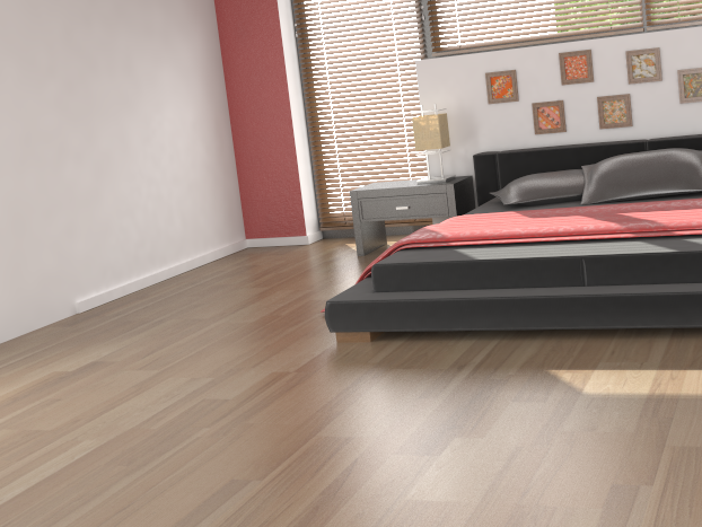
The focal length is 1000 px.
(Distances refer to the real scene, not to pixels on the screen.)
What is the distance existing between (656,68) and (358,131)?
2139mm

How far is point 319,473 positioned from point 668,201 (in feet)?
8.73

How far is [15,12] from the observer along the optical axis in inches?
209

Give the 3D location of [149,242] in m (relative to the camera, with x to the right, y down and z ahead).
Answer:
(-1.25, -0.14, 6.32)

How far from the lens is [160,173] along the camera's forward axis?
254 inches

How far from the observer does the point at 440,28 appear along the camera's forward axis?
21.8 feet

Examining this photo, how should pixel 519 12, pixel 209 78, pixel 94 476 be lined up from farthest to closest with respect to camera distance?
pixel 209 78 → pixel 519 12 → pixel 94 476

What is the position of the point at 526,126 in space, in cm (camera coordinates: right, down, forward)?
(111, -87, 627)

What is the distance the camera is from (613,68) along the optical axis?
5.97 m

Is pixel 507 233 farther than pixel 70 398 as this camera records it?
Yes

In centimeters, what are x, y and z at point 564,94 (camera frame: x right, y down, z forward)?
(133, -105, 612)

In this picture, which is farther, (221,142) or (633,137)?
(221,142)

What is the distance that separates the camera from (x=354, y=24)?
6876 mm

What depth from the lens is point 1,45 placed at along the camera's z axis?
17.1ft

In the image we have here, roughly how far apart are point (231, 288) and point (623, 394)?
309 cm

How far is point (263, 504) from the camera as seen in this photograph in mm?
2752

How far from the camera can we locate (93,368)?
444 cm

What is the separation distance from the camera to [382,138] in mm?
6973

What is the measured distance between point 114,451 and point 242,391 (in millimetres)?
619

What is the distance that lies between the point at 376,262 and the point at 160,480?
6.31ft

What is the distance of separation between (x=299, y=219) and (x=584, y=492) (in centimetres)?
480

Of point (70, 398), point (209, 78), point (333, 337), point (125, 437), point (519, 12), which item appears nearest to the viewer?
point (125, 437)

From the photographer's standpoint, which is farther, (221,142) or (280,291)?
(221,142)
